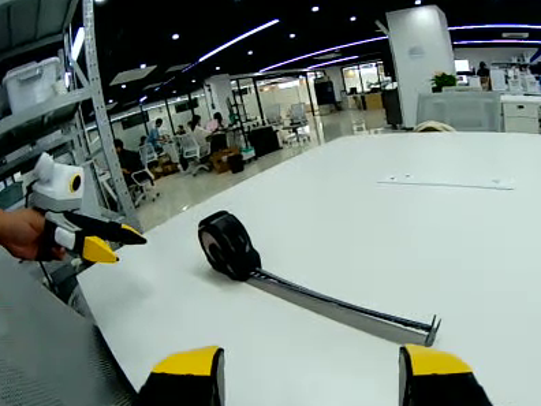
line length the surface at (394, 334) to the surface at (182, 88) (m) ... 6.193
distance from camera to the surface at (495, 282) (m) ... 0.225
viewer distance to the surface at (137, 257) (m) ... 0.551
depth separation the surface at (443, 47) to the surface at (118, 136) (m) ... 1.266
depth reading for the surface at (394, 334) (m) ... 0.219
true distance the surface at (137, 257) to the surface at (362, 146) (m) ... 0.805
